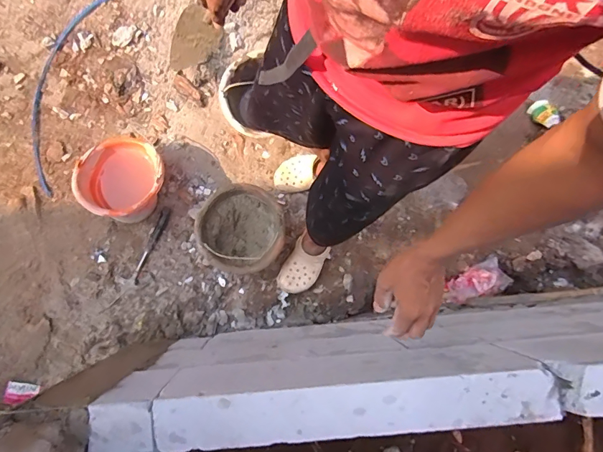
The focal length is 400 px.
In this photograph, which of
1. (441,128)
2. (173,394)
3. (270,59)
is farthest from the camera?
(270,59)

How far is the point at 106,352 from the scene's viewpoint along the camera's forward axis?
105.9 cm

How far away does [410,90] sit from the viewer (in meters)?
0.402

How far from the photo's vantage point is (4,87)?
3.999 ft

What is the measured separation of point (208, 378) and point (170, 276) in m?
0.580

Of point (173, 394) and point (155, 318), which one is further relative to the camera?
point (155, 318)

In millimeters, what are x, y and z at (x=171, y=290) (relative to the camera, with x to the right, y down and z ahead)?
(-396, 196, 1178)

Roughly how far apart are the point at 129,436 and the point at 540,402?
1.960 feet

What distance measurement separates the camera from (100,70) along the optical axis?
127.8cm

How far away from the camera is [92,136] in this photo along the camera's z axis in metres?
1.245

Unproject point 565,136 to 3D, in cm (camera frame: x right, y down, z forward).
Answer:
(22.3, -7.6, 36.6)

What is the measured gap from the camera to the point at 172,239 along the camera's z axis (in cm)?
122.0

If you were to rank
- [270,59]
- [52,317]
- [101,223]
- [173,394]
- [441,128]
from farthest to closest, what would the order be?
[101,223], [52,317], [270,59], [173,394], [441,128]

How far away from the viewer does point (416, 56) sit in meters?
0.319

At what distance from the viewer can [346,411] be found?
595mm

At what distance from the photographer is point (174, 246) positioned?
121.7 centimetres

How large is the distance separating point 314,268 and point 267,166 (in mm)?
366

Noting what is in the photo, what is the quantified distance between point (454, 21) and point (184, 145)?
115.2cm

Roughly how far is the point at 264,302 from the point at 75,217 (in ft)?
2.107

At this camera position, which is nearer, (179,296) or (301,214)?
(179,296)

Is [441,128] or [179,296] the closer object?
[441,128]

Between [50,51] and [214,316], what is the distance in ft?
3.361

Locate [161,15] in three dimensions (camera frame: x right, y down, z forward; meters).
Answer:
(-0.458, -0.684, 1.267)
